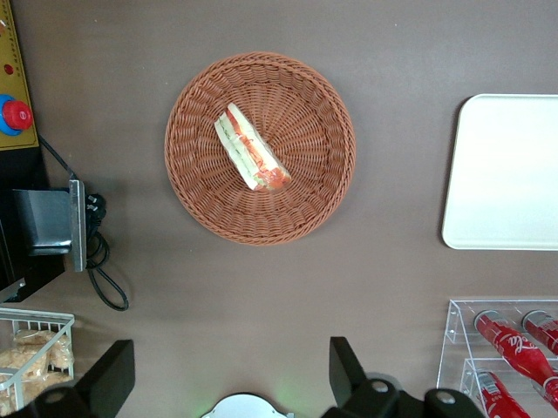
Measured across, the basket at 309,114 comes to 294 millimeters.
Of the sandwich at 251,158 and the basket at 309,114, the one nearer the lens is the sandwich.
